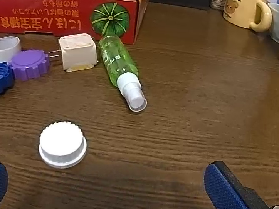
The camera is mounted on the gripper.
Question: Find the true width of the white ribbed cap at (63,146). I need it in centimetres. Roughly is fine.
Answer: 4

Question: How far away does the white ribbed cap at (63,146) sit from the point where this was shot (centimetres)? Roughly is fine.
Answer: 18

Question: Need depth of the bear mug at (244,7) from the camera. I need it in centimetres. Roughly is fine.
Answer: 41

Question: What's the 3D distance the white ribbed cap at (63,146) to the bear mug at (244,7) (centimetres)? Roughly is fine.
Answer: 45

